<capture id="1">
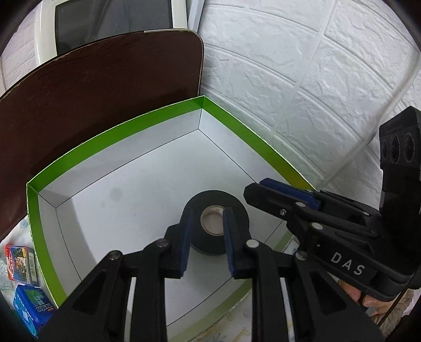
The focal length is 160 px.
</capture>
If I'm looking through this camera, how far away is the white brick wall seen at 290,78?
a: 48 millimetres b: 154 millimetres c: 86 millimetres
b
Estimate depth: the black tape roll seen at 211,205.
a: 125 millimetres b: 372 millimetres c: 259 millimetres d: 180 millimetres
d
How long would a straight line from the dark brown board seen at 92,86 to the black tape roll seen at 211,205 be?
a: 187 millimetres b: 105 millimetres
a
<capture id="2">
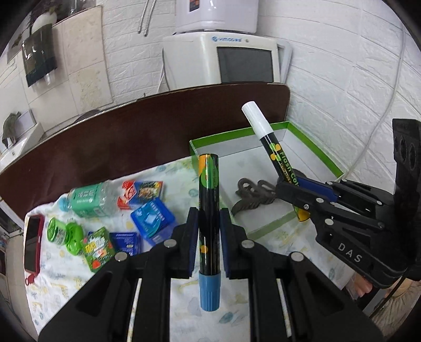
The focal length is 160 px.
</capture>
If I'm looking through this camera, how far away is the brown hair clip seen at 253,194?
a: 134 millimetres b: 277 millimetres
b
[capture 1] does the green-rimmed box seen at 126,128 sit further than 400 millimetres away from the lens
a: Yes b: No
b
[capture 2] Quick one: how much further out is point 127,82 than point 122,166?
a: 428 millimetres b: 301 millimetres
b
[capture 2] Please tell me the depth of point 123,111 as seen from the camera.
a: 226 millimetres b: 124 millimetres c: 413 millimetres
a
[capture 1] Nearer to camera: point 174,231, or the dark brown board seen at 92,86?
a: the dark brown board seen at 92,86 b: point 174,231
b
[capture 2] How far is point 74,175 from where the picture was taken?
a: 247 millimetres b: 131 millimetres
a
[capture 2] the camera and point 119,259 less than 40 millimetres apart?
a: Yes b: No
b
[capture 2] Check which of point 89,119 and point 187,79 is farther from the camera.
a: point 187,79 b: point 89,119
a
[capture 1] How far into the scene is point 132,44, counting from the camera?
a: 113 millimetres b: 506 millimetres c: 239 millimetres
a
